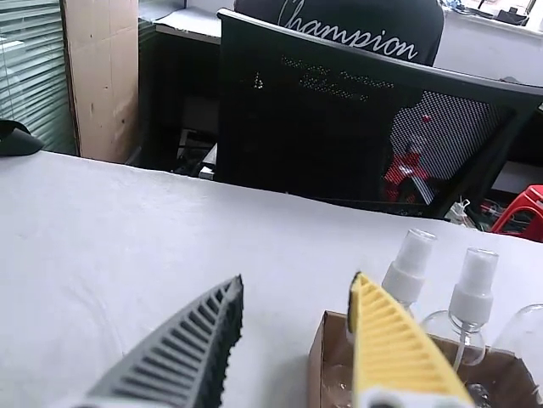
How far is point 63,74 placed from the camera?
0.921m

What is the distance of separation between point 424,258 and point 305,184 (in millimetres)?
468

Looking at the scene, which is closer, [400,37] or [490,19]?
[400,37]

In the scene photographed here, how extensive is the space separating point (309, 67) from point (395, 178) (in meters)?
0.252

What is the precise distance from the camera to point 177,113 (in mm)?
1829

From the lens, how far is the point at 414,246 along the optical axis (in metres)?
0.224

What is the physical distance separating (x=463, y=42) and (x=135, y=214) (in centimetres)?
230.4

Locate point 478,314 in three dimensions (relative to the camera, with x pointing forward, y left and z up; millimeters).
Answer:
(225, -122, -64)

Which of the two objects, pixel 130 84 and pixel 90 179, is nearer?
pixel 90 179

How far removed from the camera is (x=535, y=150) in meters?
2.194

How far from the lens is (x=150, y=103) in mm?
1595

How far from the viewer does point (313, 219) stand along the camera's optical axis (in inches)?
19.93

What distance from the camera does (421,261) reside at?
0.739ft

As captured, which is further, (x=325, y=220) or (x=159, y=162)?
(x=159, y=162)

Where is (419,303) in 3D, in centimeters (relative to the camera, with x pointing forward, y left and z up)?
(40.5, -15.6, -10.3)

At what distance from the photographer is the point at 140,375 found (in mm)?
81

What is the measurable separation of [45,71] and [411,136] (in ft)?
2.580
